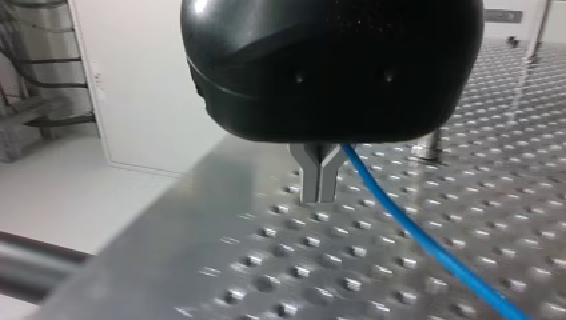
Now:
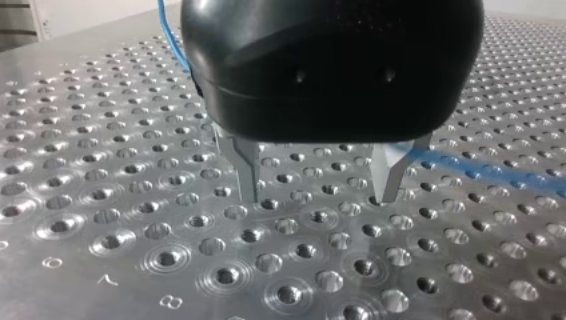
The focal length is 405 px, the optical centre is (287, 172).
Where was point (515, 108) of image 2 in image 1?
out of view
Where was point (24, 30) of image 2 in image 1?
[75, 83]
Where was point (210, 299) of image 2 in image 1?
out of view
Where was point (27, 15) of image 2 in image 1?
[77, 69]
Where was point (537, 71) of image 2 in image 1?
out of view
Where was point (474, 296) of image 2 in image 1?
out of view
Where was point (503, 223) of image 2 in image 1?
out of view
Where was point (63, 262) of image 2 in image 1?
out of view
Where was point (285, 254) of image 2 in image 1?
out of view
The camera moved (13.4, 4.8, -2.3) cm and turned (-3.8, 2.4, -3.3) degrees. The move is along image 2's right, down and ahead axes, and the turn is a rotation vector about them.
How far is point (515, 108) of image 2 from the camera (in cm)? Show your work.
Match in image 1: out of view, so can't triangulate
Estimated depth ≈ 27.1 cm
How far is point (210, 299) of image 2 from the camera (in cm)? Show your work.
Match in image 1: out of view, so can't triangulate
Estimated depth ≈ 11.7 cm
